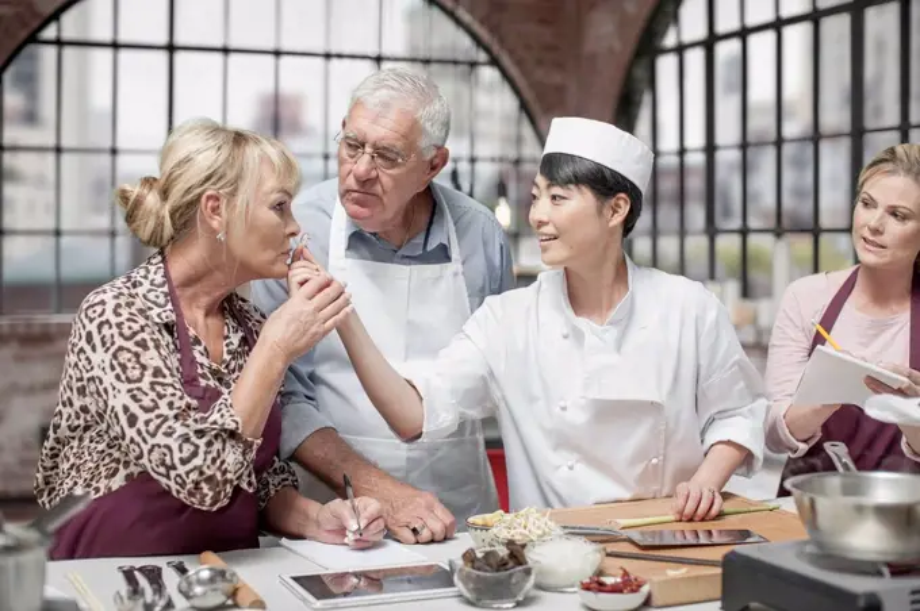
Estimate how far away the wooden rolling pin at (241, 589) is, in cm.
180.3
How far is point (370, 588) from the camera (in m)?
1.926
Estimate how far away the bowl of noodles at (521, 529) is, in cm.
201.4
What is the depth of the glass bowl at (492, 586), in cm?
181.7
